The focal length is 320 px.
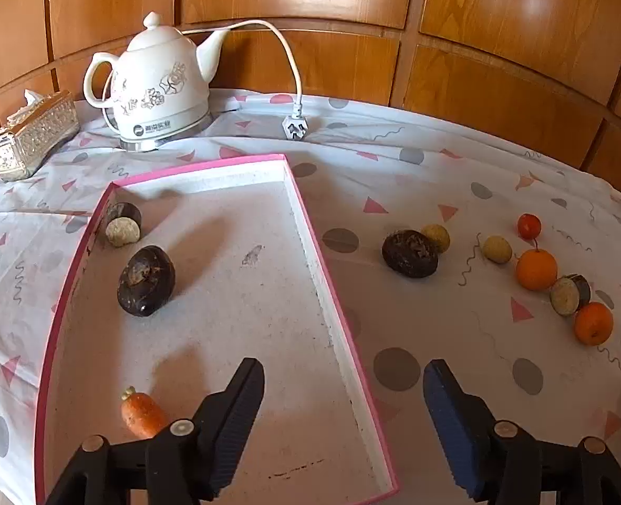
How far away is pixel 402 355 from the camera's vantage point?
193 millimetres

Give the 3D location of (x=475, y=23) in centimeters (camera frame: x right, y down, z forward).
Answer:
(23.1, -35.1, 34.6)

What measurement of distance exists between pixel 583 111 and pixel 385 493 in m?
0.625

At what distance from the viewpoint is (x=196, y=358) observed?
0.182 meters

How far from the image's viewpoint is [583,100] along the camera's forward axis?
35.9 cm

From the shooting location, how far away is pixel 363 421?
0.480 ft

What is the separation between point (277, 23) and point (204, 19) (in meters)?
0.127

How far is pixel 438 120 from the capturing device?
0.455 m

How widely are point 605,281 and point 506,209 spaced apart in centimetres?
15.9

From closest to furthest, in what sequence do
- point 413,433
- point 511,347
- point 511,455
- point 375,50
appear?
point 511,455 → point 413,433 → point 511,347 → point 375,50

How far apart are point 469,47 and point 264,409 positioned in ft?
1.739

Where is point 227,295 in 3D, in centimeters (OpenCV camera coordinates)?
(-5.8, 2.9, 21.8)

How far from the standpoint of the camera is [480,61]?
1.268ft

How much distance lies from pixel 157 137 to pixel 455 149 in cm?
43.0

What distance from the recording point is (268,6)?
1.286 feet

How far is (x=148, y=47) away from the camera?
0.330m

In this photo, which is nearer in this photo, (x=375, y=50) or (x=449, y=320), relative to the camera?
(x=449, y=320)

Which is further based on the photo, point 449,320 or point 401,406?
point 449,320

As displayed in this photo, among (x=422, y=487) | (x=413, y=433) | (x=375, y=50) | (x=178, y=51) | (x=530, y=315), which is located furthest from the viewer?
(x=375, y=50)

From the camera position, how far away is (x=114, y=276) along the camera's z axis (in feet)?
0.746

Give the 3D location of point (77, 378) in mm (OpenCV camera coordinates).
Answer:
(-158, 78, 161)

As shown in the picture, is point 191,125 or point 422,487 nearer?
point 422,487

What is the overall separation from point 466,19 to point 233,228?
444mm
